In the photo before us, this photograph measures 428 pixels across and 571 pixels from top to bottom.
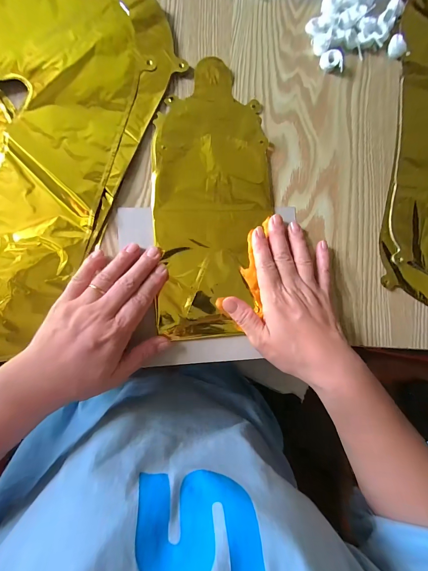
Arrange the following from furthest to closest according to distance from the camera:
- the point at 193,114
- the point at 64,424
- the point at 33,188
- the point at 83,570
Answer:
the point at 64,424, the point at 193,114, the point at 33,188, the point at 83,570

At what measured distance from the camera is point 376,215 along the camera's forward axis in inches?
12.57

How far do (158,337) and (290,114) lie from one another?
0.959ft

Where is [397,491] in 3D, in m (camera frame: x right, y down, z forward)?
(0.163, 0.183, 0.239)

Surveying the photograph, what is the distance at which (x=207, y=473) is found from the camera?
19.6 cm

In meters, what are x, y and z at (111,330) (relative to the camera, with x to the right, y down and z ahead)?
(-0.088, 0.039, 0.232)

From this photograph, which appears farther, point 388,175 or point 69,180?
point 388,175

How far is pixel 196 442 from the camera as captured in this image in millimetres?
247

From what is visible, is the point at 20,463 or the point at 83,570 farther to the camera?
the point at 20,463

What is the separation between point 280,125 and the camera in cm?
31.1

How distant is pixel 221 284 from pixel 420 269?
0.773 ft

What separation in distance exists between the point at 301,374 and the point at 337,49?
371 millimetres

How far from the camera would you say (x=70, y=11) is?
0.927ft

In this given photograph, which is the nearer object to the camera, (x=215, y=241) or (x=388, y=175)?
(x=215, y=241)

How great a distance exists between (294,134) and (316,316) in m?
0.212

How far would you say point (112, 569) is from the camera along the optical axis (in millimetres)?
139

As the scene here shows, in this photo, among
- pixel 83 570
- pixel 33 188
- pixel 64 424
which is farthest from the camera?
pixel 64 424

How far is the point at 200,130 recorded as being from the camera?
0.299 metres

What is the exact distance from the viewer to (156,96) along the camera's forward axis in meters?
0.292

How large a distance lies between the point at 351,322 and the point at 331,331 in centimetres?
7.0

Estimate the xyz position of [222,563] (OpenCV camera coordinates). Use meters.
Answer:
(0.005, 0.151, 0.147)

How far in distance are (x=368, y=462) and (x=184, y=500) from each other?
7.05 inches

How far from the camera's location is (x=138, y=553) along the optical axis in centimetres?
14.7
